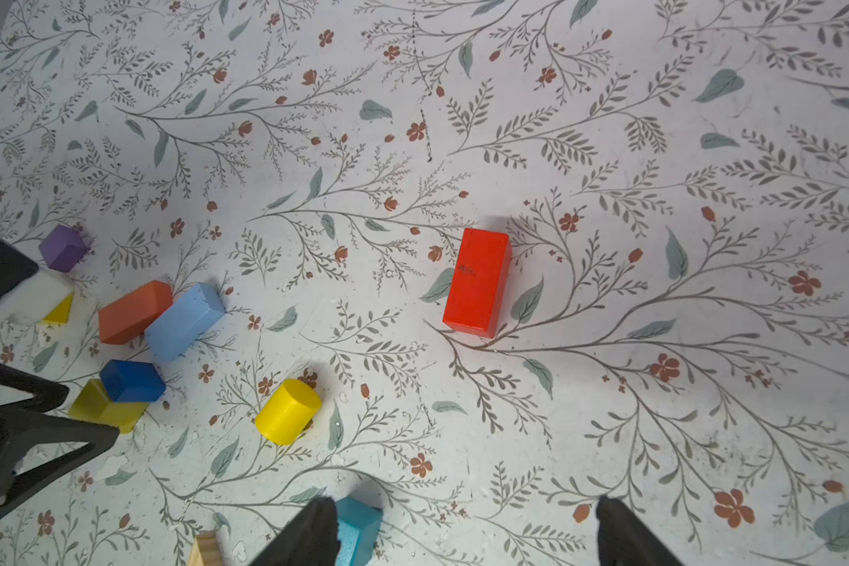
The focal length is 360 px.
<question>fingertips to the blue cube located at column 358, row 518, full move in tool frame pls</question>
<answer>left 2.5 inches, down 4.5 inches, forward 3.2 inches</answer>
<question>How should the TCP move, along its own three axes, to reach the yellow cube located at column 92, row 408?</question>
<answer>left 11.0 inches, down 3.7 inches, forward 6.1 inches</answer>
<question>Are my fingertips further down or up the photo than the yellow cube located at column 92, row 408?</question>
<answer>down</answer>
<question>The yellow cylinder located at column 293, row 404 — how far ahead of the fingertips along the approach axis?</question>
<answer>4.9 inches</answer>
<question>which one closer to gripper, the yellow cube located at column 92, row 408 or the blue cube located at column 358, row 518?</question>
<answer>the blue cube</answer>
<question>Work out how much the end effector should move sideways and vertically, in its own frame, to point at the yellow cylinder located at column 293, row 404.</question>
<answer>left 4.4 inches, down 2.7 inches</answer>
